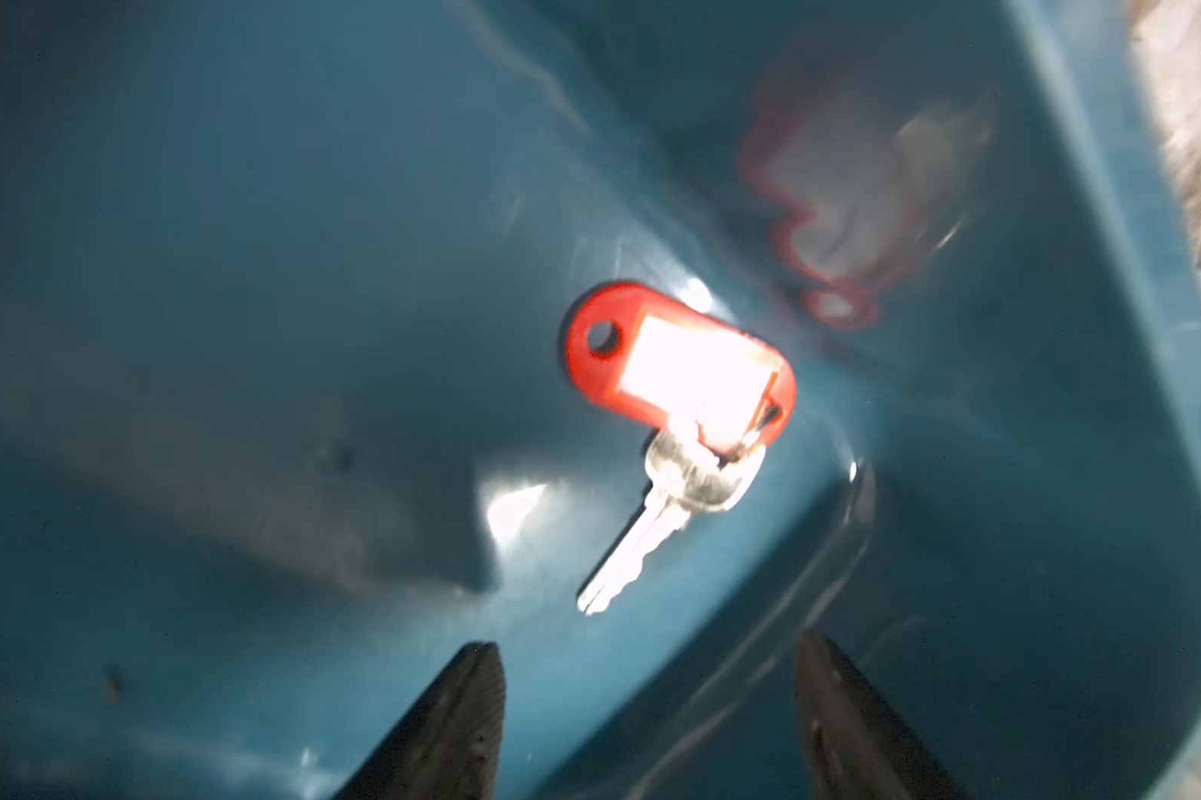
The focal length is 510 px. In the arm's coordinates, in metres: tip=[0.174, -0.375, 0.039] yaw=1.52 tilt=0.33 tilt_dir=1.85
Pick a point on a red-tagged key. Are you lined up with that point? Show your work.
Red-tagged key: pixel (662, 363)
Going straight down, the gripper lands at: (625, 590)
Offset right in the picture ≈ 0.007 m
Offset up in the picture ≈ 0.049 m
Picture right, in the arm's axes = (cos(yaw), sin(yaw)) = (cos(1.52), sin(1.52)) = (0.051, 0.999)
Picture up, in the arm's axes = (-sin(yaw), cos(yaw)) = (-0.999, 0.051)
Move = offset right · picture right + offset up · picture up = 0.007 · (0.051, 0.999) + 0.049 · (-0.999, 0.051) = (-0.049, 0.009) m
Goal = tip + move = (0.174, -0.375) + (-0.049, 0.009) = (0.125, -0.366) m
Distance to move = √((-0.049)² + 0.009²) = 0.050 m
Lined up (within 0.02 m)? 0.050 ≥ 0.02, so no
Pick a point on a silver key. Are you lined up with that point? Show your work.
Silver key: pixel (692, 486)
Going straight down, the gripper lands at: (625, 590)
Offset right in the picture ≈ 0.015 m
Offset up in the picture ≈ 0.023 m
Picture right, in the arm's axes = (cos(yaw), sin(yaw)) = (cos(1.52), sin(1.52)) = (0.051, 0.999)
Picture up, in the arm's axes = (-sin(yaw), cos(yaw)) = (-0.999, 0.051)
Move = offset right · picture right + offset up · picture up = 0.015 · (0.051, 0.999) + 0.023 · (-0.999, 0.051) = (-0.022, 0.016) m
Goal = tip + move = (0.174, -0.375) + (-0.022, 0.016) = (0.152, -0.359) m
Distance to move = √((-0.022)² + 0.016²) = 0.027 m
Lined up (within 0.02 m)? 0.027 ≥ 0.02, so no
